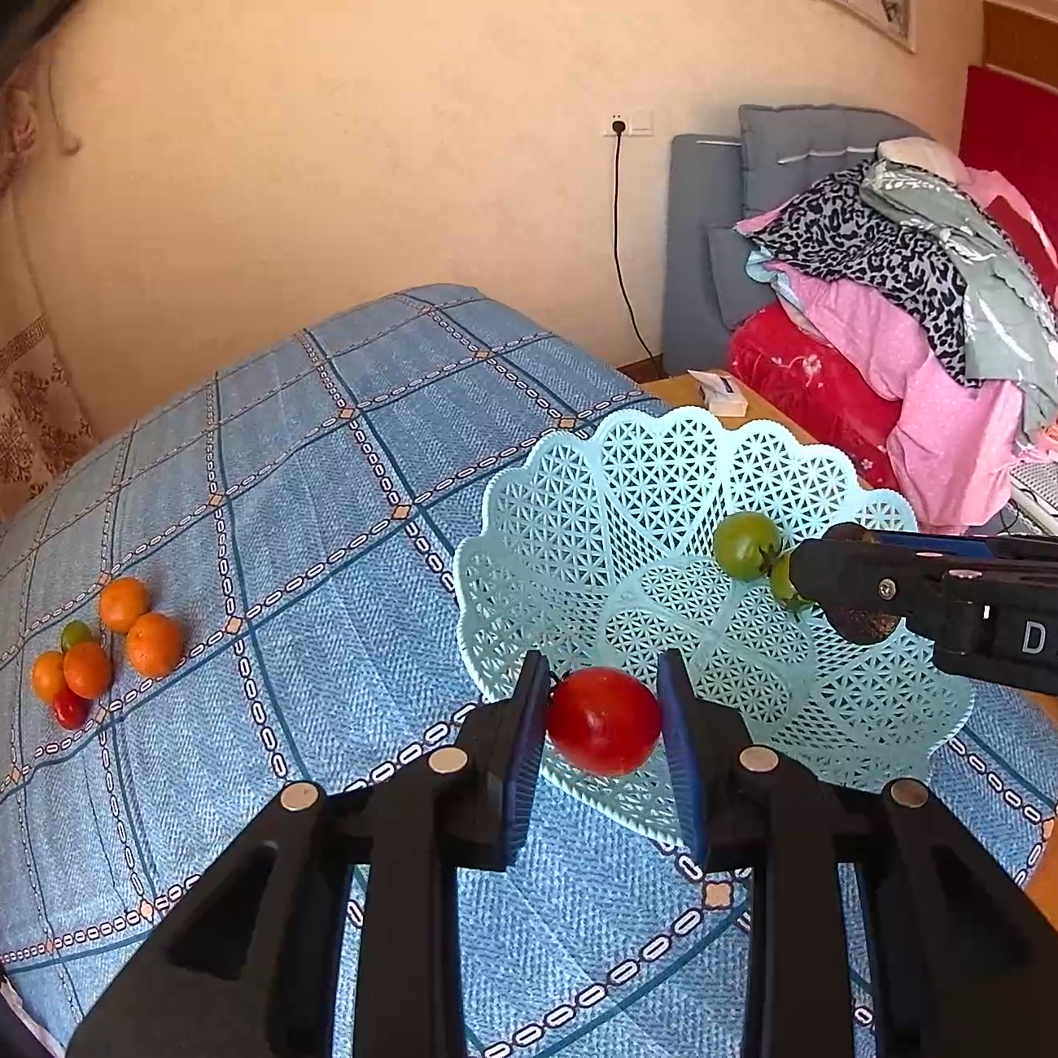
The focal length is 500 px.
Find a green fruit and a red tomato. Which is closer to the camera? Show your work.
Green fruit: pixel (745, 541), depth ≈ 23.5 cm
Red tomato: pixel (605, 721), depth ≈ 10.6 cm
Depths: 10.6 < 23.5
Answer: red tomato
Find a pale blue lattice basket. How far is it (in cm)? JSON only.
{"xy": [588, 563], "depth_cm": 24.1}
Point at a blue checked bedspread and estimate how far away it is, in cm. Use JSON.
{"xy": [293, 509], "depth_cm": 29.0}
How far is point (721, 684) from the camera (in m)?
0.207
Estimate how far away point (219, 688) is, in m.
0.205
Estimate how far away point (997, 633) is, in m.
0.068
